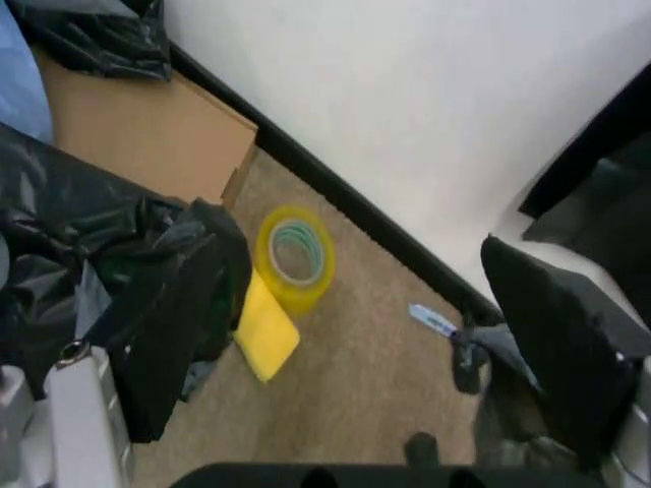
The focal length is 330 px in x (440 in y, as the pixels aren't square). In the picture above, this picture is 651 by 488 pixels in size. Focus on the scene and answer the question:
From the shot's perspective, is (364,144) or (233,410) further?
(364,144)

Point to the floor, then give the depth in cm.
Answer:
[351,239], 59.0 cm

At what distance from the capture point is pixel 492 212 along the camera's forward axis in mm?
493

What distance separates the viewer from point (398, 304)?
57.6 cm

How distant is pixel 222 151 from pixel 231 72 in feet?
0.37

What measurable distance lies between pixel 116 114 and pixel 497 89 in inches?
19.44

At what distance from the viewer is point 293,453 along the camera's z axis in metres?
0.43

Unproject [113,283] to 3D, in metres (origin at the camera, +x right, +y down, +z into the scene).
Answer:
(-0.173, 0.023, 0.269)

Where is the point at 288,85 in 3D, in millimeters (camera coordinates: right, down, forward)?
(-54, -184, 506)

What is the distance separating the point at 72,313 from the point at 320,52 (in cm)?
36.8

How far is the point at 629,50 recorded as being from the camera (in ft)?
1.09

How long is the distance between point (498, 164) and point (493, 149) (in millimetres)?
18

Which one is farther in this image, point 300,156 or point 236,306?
point 300,156

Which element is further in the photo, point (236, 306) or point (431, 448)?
point (431, 448)

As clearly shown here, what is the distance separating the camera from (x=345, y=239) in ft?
1.92

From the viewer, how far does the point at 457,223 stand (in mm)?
526

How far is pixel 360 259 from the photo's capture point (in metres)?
0.58

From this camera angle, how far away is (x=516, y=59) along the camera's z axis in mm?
373
